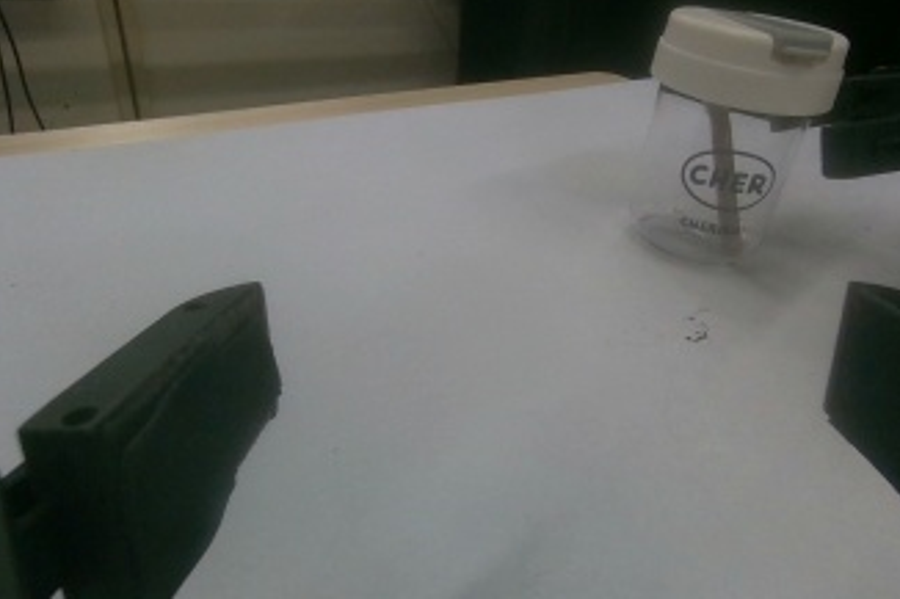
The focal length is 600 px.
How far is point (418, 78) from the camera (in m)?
1.88
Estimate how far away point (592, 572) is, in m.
0.16
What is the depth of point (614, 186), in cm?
39.0
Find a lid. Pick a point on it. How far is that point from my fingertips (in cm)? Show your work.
Where the fingertips would meet: at (539, 308), depth ~ 11.4 cm
Lid: at (749, 62), depth ~ 25.3 cm
Ahead = object depth - fingertip depth = 25.3 - 11.4 = 13.9 cm
Right of the fingertips ~ 10.1 cm
Down from the fingertips ~ -9.5 cm
Straight-line distance = sqrt(ahead**2 + right**2 + down**2) = sqrt(13.9**2 + 10.1**2 + (-9.5)**2) = 19.6 cm
